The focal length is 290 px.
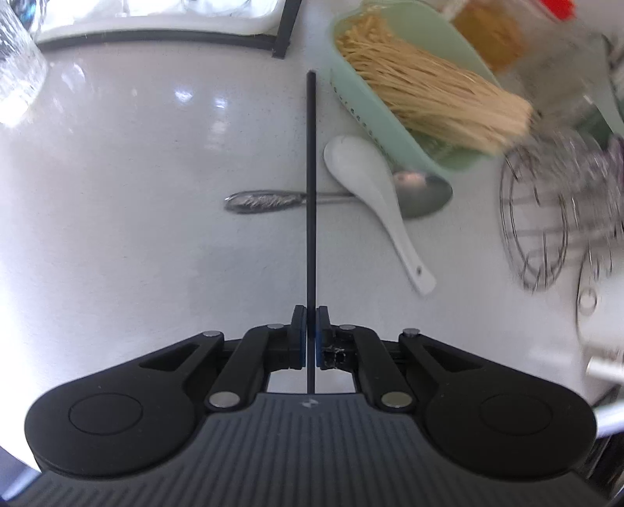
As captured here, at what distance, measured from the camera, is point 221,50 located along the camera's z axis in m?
0.19

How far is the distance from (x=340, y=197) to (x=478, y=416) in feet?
0.58

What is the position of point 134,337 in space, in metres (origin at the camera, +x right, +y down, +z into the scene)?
(-0.122, 0.064, 0.168)

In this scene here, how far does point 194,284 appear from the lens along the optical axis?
0.596 ft

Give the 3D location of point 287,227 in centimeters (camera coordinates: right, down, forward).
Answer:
(-1.6, -1.2, 19.9)

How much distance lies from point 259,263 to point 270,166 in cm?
6.8

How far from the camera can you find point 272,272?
19.5cm

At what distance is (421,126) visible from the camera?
18.0 cm

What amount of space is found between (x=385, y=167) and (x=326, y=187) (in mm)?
45

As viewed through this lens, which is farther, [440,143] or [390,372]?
[440,143]

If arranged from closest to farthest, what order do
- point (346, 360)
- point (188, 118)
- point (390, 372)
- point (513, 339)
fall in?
point (390, 372), point (346, 360), point (188, 118), point (513, 339)

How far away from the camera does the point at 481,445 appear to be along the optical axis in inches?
1.61

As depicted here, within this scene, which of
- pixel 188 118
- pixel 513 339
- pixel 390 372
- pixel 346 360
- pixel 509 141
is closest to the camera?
pixel 390 372

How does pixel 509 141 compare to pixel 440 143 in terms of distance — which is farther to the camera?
pixel 440 143

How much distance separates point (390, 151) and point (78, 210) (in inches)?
9.00

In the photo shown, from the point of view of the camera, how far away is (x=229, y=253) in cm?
18.9

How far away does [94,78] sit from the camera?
0.16 meters

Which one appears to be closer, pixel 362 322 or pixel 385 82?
pixel 385 82

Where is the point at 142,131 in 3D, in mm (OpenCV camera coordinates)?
(-123, -83, 176)

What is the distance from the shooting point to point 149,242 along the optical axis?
175 mm

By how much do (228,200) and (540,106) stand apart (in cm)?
34.7

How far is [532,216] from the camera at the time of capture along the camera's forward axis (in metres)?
0.27
